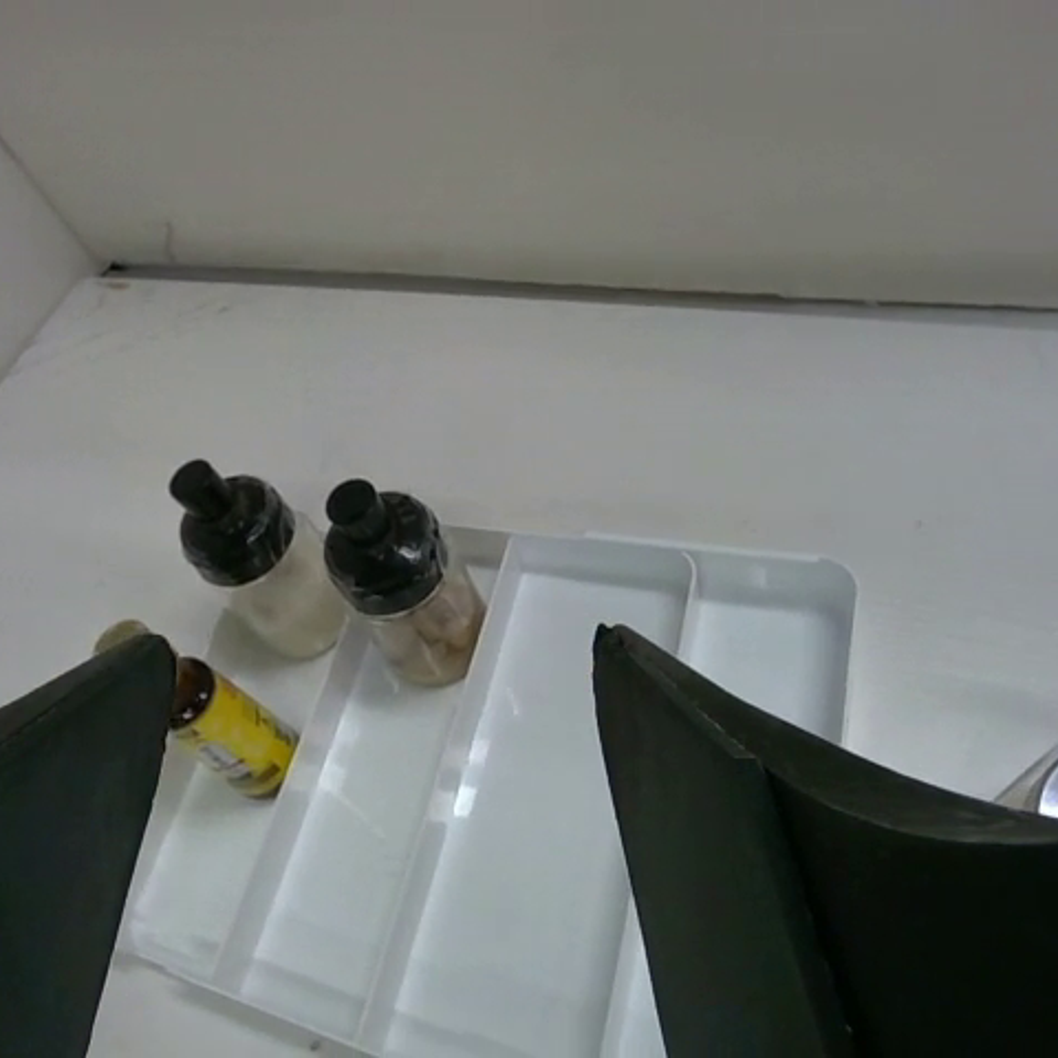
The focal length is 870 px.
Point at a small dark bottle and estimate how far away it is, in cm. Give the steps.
Position in the image: (391, 560)
Endpoints: (358, 610), (449, 549)
Span in the image = √((449 − 358)² + (610 − 549)²) = 110 px
Real span ≈ 5.2 cm
Depth = focal length × real span / span in the image = 870 × 5.2 / 110 = 41.1 cm
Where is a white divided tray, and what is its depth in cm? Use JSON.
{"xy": [424, 898], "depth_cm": 42.2}
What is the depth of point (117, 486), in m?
0.662
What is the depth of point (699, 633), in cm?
45.5
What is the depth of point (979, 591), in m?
0.425
